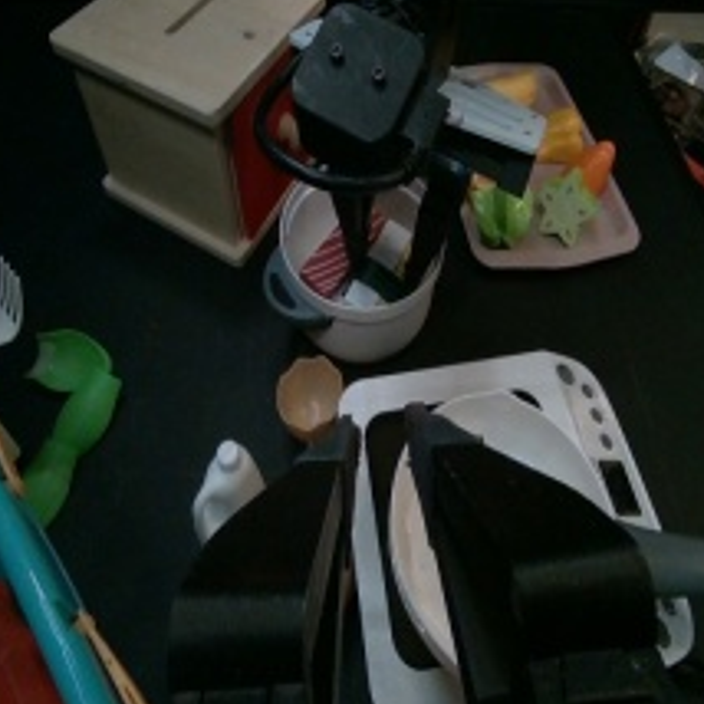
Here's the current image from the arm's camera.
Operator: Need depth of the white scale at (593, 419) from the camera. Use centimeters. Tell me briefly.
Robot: In camera coordinates, the white scale at (593, 419) has a depth of 35.6 cm.
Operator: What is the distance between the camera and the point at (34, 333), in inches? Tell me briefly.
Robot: The point at (34, 333) appears at a camera distance of 15.9 in.
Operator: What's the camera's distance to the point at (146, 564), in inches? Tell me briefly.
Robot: Measured from the camera, the point at (146, 564) is 12.7 in away.
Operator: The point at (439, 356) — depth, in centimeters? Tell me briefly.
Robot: Looking through the camera, the point at (439, 356) is about 38.9 cm away.
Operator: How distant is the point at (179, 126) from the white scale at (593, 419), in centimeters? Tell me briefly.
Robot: From the white scale at (593, 419) to the point at (179, 126) it is 33.7 cm.
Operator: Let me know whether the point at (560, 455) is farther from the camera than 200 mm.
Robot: yes
